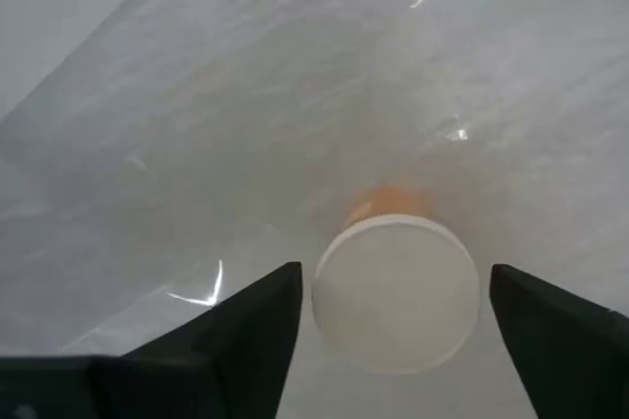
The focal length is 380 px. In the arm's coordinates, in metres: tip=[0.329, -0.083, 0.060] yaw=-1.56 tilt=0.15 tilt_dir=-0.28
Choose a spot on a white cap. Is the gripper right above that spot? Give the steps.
White cap: pixel (394, 305)
Where the gripper would land: (397, 273)
Error right in the picture ≈ 0.000 m
Error up in the picture ≈ -0.010 m
Picture right, in the arm's axes = (cos(yaw), sin(yaw)) = (cos(-1.56), sin(-1.56)) = (0.011, -1.000)
Picture up, in the arm's axes = (-sin(yaw), cos(yaw)) = (1.000, 0.011)
Move = error right × picture right + error up × picture up = 0.000 × (0.011, -1.000) + (-0.010) × (1.000, 0.011) = (-0.010, 0.000) m
Goal = tip + move = (0.329, -0.083) + (-0.010, 0.000) = (0.319, -0.083) m
Distance to move = √((-0.010)² + 0.000²) = 0.010 m
Lined up (within 0.02 m)? 0.010 < 0.02, so yes
